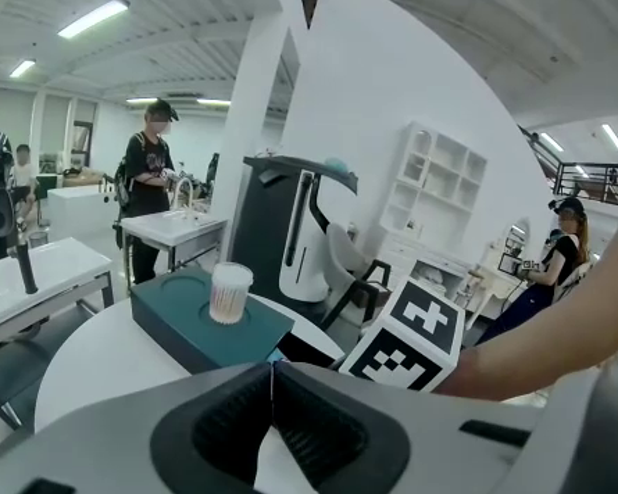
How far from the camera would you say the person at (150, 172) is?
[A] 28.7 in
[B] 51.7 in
B
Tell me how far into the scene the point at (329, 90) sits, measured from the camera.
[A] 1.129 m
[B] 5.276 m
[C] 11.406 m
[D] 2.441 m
D
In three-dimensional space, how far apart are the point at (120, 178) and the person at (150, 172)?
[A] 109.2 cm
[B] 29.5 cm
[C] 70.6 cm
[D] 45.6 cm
B
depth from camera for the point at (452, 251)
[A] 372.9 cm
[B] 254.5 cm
B
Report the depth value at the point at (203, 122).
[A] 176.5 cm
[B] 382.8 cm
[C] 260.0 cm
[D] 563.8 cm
D
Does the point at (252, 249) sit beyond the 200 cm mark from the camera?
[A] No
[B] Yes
A
